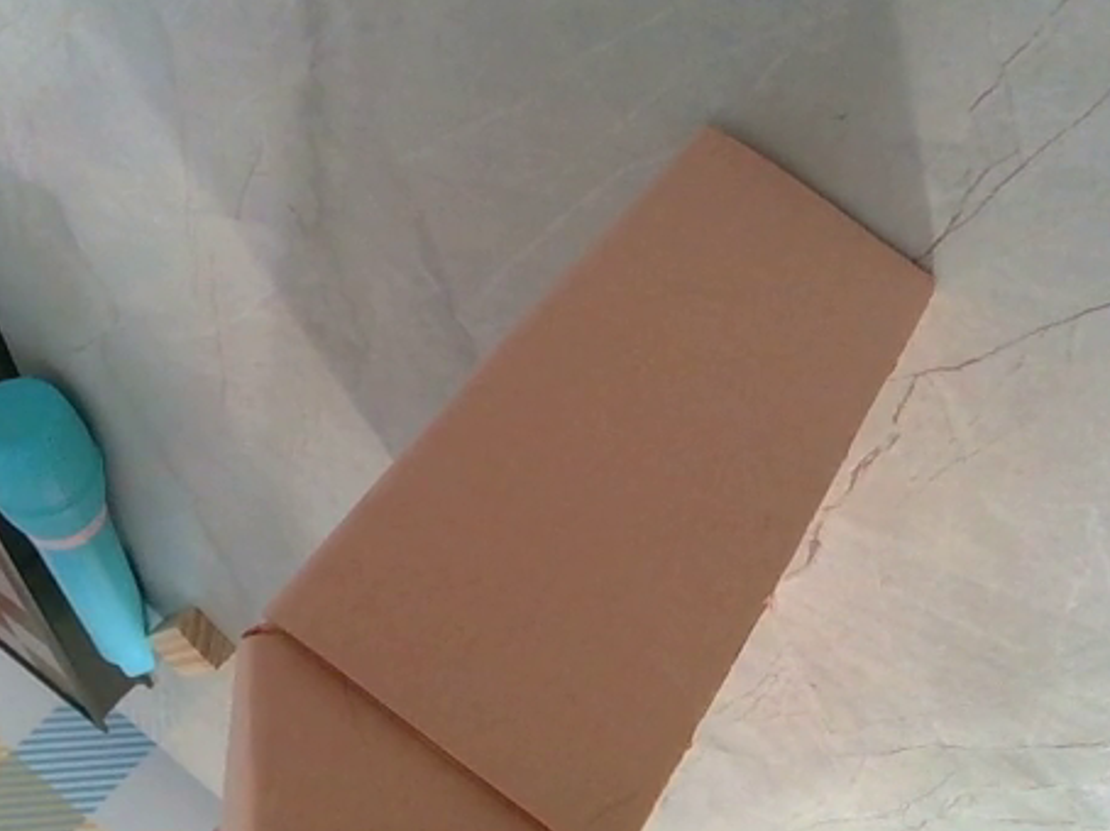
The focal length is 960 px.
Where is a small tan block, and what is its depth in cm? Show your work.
Pixel: (187, 644)
Endpoints: (169, 624), (214, 669)
Size in the image = √((214 − 169)² + (669 − 624)²) = 64 px
Real size ≈ 3.0 cm
Depth = focal length × real size ÷ size in the image = 960 × 3.0 ÷ 64 = 45.0 cm
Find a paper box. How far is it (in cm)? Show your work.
Pixel: (480, 683)
Endpoints: (357, 506), (690, 739)
Size in the image = √((690 − 357)² + (739 − 506)²) = 406 px
Real size ≈ 4.1 cm
Depth = focal length × real size ÷ size in the image = 960 × 4.1 ÷ 406 = 9.7 cm
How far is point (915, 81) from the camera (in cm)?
12.0
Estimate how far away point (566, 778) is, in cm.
9.1
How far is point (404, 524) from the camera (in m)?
0.098
